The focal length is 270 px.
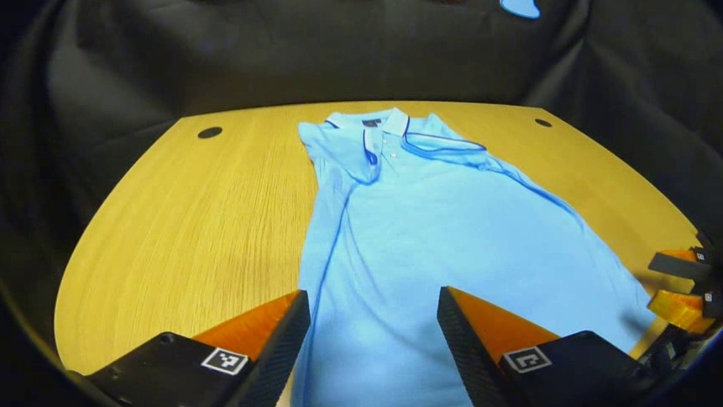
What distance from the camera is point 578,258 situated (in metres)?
0.229

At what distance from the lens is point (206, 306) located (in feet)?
0.650

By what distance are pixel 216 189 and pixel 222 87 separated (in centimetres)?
36.0

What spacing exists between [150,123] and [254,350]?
0.720 metres

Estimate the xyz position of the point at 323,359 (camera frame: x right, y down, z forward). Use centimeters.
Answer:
(-2.9, 13.2, 16.8)

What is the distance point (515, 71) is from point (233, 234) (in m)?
0.835

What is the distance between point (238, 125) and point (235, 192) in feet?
0.872

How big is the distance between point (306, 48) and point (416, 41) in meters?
0.263

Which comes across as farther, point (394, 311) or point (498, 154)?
point (498, 154)

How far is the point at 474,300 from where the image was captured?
0.119 m

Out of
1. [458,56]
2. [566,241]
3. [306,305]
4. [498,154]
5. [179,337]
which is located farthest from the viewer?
[458,56]

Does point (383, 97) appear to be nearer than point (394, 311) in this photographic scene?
No

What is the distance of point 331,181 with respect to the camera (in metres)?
0.319

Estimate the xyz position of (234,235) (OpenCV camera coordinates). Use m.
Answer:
(-0.138, 0.041, 0.270)

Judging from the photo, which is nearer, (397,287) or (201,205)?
(397,287)

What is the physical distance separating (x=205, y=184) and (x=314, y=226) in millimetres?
202

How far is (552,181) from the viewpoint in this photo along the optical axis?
0.354 meters

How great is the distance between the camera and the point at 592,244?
0.241 meters

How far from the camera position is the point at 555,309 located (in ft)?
0.610

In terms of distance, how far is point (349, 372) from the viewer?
0.160 meters

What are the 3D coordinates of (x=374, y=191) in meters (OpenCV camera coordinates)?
(0.015, -0.017, 0.324)

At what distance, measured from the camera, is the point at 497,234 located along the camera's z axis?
26.8cm

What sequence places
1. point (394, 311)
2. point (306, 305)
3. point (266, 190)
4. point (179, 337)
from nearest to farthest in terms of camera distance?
point (179, 337) → point (306, 305) → point (394, 311) → point (266, 190)
